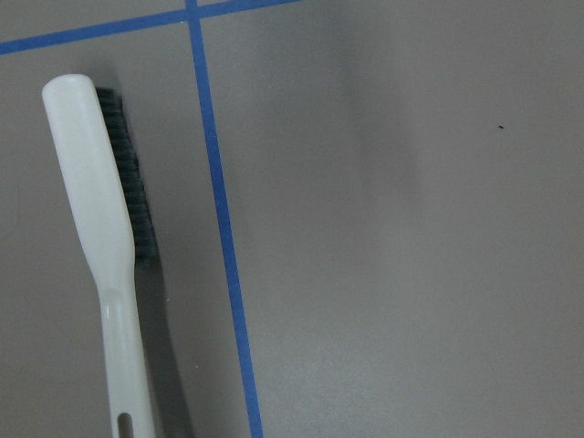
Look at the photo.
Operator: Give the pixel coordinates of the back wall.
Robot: not in this picture
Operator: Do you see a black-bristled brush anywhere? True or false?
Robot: true
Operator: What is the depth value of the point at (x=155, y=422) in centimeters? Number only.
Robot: 35.0
